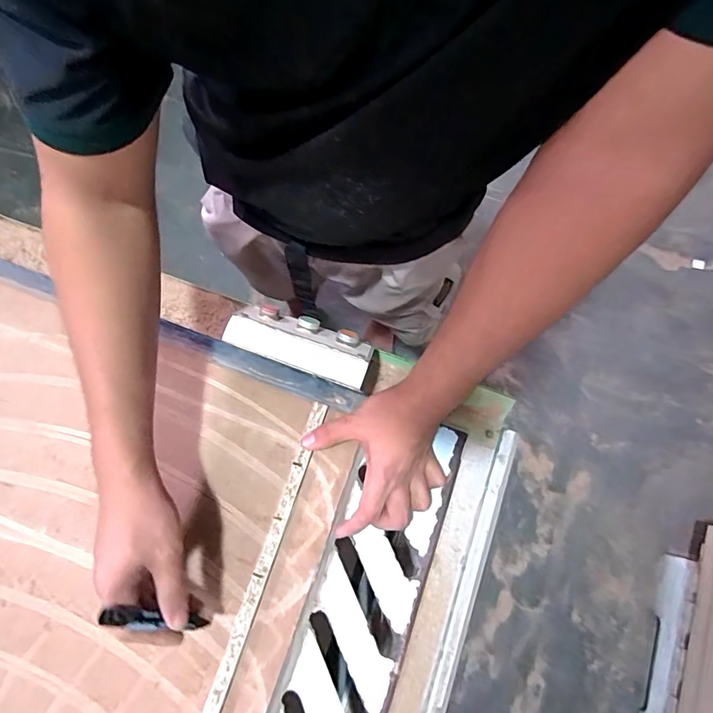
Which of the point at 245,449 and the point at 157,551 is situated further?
the point at 245,449

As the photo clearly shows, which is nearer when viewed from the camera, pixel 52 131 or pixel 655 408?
pixel 52 131

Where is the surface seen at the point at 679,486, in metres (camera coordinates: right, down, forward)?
(0.858, 0.349, 1.412)

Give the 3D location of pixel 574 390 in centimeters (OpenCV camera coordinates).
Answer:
(64.3, 9.7, 152.2)

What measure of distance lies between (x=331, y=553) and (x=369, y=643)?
95 millimetres

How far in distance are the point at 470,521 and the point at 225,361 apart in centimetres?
40.1

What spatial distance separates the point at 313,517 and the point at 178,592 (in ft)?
0.53

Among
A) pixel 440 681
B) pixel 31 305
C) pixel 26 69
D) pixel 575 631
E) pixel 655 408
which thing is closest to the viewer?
pixel 26 69

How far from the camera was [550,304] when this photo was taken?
36.1 cm

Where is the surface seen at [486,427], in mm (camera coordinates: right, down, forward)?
(176, 99, 695)

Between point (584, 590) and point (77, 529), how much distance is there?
132.6 cm

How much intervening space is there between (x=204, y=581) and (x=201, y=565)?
0.02m

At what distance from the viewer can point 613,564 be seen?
4.545 ft

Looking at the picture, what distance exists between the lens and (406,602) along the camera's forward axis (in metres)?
0.52

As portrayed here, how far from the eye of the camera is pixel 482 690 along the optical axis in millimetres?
1320

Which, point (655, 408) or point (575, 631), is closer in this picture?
point (575, 631)

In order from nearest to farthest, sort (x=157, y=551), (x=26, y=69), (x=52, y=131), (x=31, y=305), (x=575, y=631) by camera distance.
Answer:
(x=26, y=69) < (x=52, y=131) < (x=157, y=551) < (x=31, y=305) < (x=575, y=631)

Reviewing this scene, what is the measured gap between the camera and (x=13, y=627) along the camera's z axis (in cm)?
45.9

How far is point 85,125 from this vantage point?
0.28 m

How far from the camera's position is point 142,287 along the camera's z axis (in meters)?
0.39

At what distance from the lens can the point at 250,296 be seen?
4.832 ft

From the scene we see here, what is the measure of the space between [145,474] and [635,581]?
1.43m

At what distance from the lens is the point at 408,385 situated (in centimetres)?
47.0
